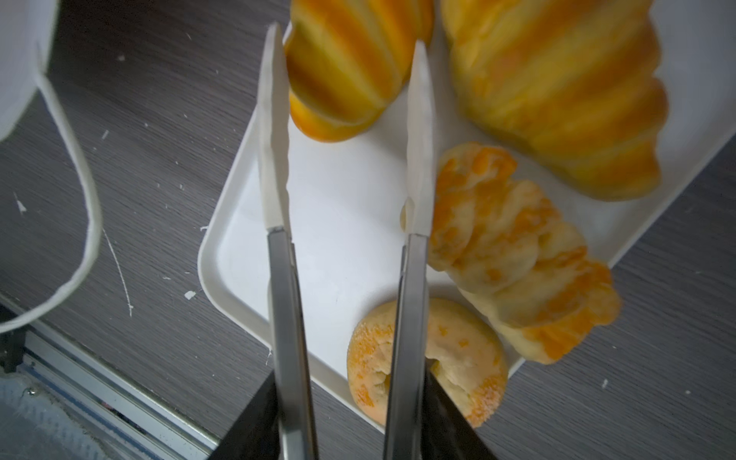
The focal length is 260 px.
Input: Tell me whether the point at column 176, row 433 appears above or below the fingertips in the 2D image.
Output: In the 2D image, the point at column 176, row 433 is below the fingertips.
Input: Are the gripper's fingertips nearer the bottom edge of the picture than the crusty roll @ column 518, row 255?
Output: Yes.
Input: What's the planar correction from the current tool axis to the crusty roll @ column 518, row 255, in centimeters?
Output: Go 7.6cm right and 2.7cm up.
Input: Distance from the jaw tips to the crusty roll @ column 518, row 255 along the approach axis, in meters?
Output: Close to 0.036m.
